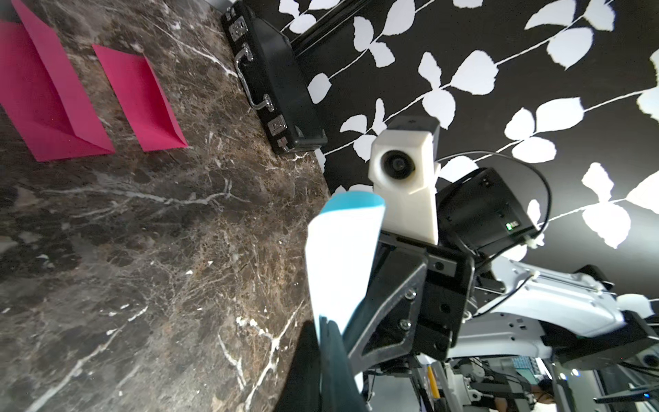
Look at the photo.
Tell me how much more distant the spot at (380, 103) is than the spot at (298, 123). Answer in centimetres.

Roughly 18.9 centimeters

Tell me how much more distant the spot at (318, 61) is than the spot at (160, 195). Answer in centimetres.

Roughly 48.6 centimeters

Tell me how much more distant the spot at (244, 67) is than the spot at (420, 171). Answer in centimetres.

Roughly 35.0 centimeters

In this picture, how far from the camera is the spot at (447, 272), in centimetres?

Roughly 14.5 centimeters

